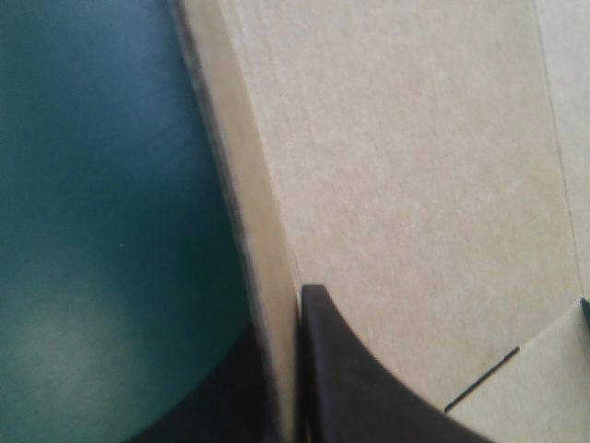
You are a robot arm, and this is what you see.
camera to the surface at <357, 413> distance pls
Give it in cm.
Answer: I'd say 6.5 centimeters.
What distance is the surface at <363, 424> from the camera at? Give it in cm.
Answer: I'd estimate 6.1 centimeters.
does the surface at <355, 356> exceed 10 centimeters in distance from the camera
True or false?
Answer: False.
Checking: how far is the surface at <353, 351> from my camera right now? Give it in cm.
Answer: The depth is 8.4 centimeters.
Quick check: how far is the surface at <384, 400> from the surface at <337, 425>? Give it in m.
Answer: Somewhere around 0.010 meters.
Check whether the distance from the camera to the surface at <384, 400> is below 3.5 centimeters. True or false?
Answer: False.
